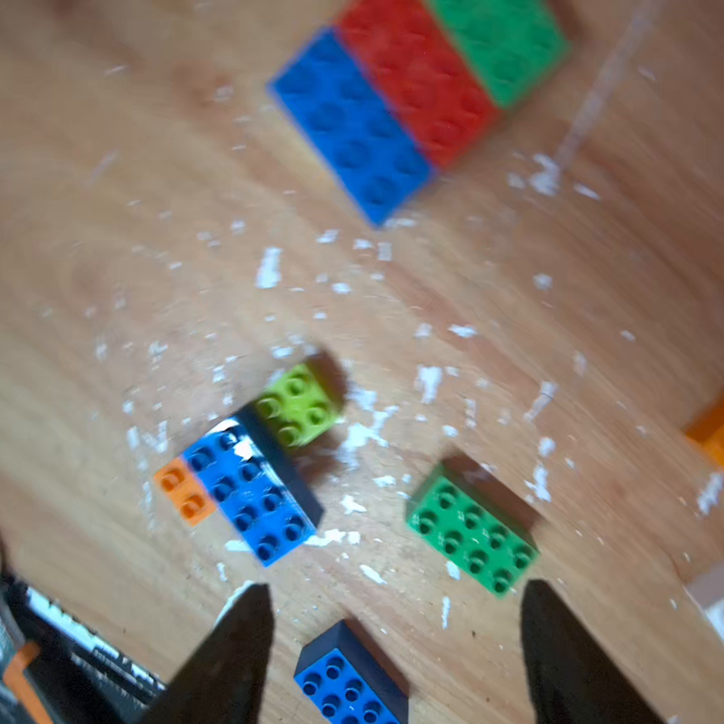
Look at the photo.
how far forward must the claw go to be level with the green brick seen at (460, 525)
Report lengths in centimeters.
Approx. 9.4 cm.
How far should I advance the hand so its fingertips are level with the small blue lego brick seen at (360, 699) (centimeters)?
The small blue lego brick seen at (360, 699): 6.8 cm.
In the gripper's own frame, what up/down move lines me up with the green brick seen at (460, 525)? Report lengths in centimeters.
For the arm to point straight at the green brick seen at (460, 525), its up/down shift in the gripper's own frame is 7.3 cm down.
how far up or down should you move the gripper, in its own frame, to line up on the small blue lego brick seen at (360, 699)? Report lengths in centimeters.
For the arm to point straight at the small blue lego brick seen at (360, 699), its up/down shift in the gripper's frame is 16.7 cm down.
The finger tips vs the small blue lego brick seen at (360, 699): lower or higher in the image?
In the image, the finger tips appear higher than the small blue lego brick seen at (360, 699).
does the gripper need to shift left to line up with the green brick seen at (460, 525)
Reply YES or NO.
NO.
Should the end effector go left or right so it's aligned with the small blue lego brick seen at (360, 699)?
The small blue lego brick seen at (360, 699)? left.
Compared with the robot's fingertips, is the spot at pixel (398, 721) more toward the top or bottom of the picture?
The spot at pixel (398, 721) is closer to the bottom edge than the robot's fingertips.
